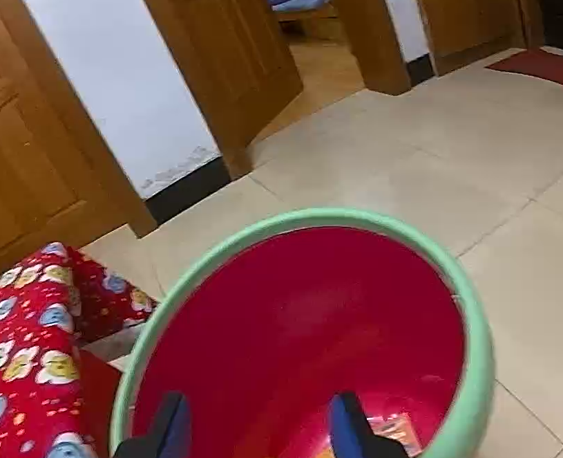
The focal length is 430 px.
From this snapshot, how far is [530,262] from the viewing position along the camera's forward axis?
0.876 m

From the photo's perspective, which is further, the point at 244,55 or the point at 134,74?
the point at 244,55

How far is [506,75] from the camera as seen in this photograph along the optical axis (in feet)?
5.760

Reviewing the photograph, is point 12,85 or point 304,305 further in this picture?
point 12,85

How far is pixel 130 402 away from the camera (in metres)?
0.261

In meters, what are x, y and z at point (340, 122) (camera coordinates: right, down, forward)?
(0.266, -0.482, 1.852)

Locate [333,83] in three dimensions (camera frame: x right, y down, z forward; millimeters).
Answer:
(300, -843, 2336)

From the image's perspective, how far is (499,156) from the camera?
1262 millimetres

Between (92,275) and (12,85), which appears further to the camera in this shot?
(12,85)

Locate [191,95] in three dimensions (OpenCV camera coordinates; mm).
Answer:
(-328, -505, 1512)

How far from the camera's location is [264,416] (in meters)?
0.372

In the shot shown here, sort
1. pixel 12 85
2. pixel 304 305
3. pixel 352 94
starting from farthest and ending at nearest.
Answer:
pixel 352 94 > pixel 12 85 > pixel 304 305

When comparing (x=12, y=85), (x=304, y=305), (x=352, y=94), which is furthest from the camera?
(x=352, y=94)

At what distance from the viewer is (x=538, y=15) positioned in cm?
190.9

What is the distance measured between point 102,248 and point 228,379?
1521mm

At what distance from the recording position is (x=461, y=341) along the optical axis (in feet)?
0.702

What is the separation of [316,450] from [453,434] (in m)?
0.295

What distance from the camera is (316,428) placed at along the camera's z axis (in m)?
0.407

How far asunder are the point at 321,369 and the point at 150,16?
54.66 inches

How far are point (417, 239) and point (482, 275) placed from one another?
0.764 meters

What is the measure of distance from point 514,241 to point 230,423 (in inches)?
34.82

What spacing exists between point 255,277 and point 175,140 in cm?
133.0

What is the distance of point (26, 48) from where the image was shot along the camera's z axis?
1.170m
